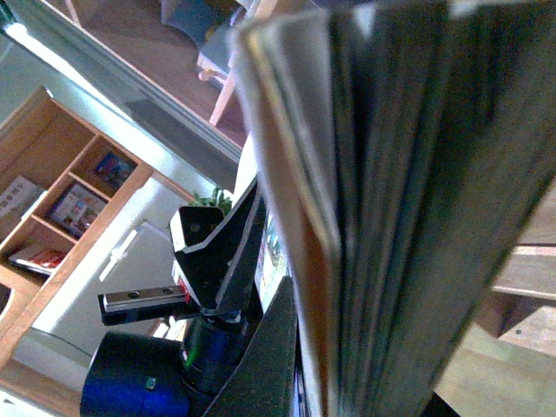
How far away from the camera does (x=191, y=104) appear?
78.4 centimetres

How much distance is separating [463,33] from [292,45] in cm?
3.2

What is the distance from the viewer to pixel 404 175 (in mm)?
65

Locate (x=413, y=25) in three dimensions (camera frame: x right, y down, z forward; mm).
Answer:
(25, -35, 63)

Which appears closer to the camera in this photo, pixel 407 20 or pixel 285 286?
pixel 407 20

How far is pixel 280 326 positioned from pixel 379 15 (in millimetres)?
65

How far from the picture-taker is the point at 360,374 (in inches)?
2.57

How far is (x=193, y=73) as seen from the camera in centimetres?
78.6

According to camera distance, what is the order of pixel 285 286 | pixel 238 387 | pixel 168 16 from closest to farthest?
pixel 238 387
pixel 285 286
pixel 168 16

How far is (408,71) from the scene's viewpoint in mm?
64

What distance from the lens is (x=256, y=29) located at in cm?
7.0

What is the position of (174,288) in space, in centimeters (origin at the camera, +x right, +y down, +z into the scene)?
(-6.5, 4.7, 21.4)

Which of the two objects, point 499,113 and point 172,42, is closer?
point 499,113

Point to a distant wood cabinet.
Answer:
[53, 201]

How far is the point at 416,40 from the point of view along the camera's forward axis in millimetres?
64

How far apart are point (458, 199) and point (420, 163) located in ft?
0.035

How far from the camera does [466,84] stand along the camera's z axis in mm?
65

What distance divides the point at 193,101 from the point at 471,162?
792mm
